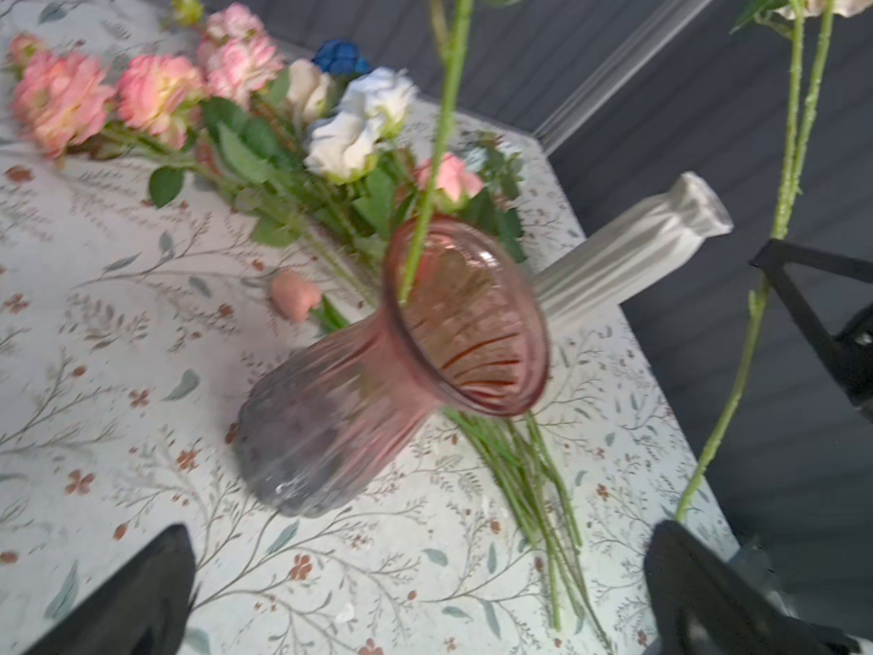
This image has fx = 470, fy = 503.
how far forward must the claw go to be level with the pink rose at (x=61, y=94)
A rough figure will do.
about 28 centimeters
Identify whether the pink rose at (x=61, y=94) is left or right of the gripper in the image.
left
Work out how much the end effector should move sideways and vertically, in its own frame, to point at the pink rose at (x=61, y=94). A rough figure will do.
24 centimeters left, 5 centimeters up
